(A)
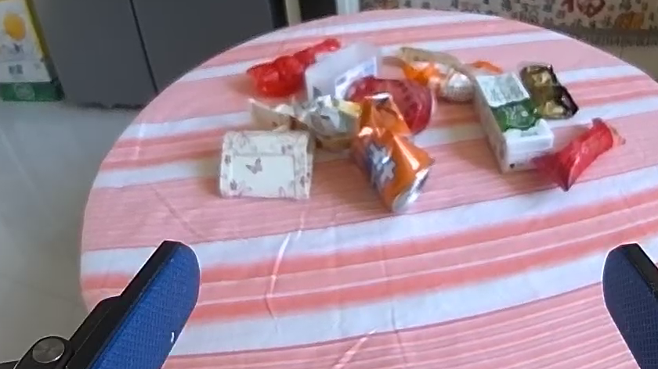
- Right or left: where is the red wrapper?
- Right
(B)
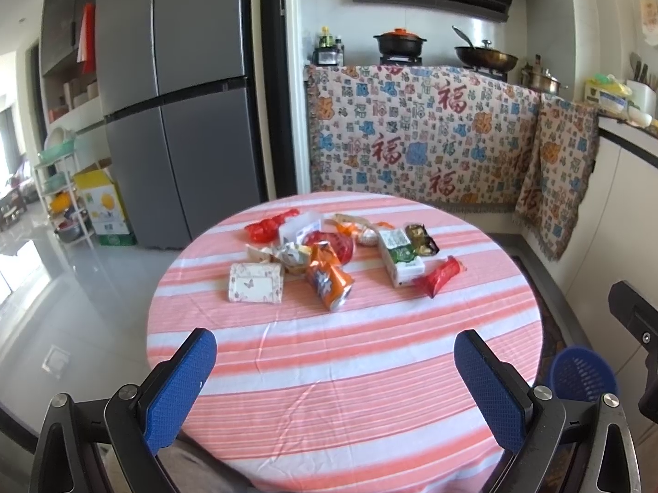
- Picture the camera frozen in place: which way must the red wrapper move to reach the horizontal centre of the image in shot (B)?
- Left
